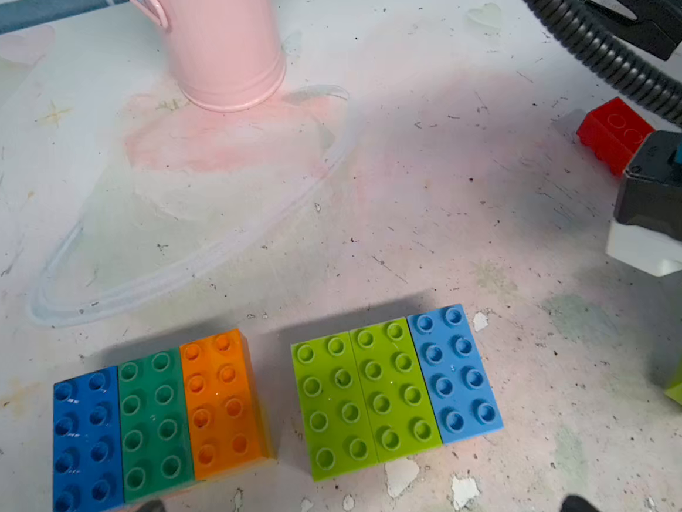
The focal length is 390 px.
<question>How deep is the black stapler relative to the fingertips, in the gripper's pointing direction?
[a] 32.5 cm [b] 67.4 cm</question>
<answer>[a] 32.5 cm</answer>
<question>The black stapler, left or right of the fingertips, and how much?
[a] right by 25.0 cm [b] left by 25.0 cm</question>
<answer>[a] right by 25.0 cm</answer>
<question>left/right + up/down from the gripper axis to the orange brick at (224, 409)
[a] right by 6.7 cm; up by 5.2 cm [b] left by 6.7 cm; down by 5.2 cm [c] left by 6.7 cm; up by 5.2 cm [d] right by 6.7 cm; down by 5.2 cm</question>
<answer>[b] left by 6.7 cm; down by 5.2 cm</answer>
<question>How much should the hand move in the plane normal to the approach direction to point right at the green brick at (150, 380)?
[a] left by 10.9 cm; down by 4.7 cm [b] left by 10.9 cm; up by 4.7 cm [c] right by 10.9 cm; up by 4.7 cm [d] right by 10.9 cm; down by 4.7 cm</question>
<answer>[a] left by 10.9 cm; down by 4.7 cm</answer>
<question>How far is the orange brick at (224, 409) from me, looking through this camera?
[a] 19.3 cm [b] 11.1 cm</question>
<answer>[a] 19.3 cm</answer>
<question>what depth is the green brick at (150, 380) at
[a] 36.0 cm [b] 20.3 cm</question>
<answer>[b] 20.3 cm</answer>
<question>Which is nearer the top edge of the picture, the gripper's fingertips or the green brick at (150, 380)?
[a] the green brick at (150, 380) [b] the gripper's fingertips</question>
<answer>[a] the green brick at (150, 380)</answer>
